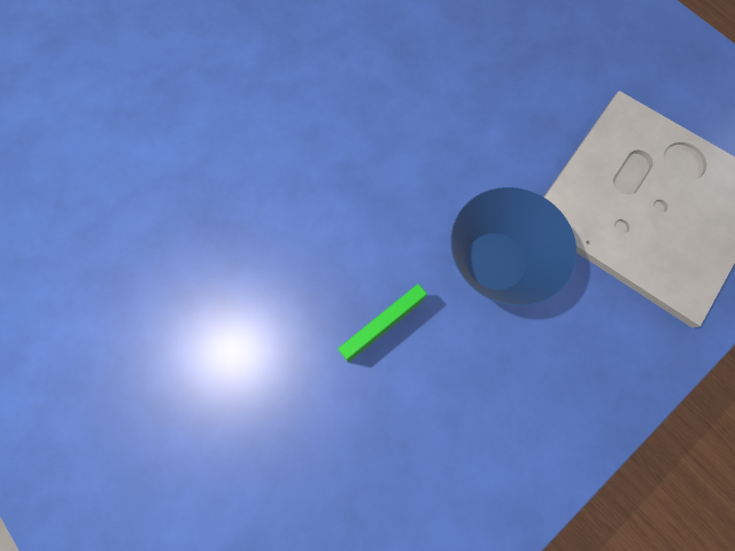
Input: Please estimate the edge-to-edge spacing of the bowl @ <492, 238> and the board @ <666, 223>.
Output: Around 3 cm.
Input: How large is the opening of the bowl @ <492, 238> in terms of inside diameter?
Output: Around 11 cm.
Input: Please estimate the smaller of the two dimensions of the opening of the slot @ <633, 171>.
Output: Around 3 cm.
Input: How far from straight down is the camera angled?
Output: Around 15°.
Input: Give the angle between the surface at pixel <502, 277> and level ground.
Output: Around 0°.
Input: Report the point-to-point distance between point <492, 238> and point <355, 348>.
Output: Around 18 cm.
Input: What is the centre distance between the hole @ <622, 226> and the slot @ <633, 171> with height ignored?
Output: Around 7 cm.
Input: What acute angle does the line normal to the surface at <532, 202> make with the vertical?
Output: Around 65°.
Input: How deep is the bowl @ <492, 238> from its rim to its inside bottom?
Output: Around 5 cm.
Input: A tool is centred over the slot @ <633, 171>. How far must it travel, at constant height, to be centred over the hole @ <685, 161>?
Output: Around 6 cm.
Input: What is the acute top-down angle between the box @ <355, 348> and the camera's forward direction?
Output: Around 50°.
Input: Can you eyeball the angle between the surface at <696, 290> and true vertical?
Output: Around 90°.
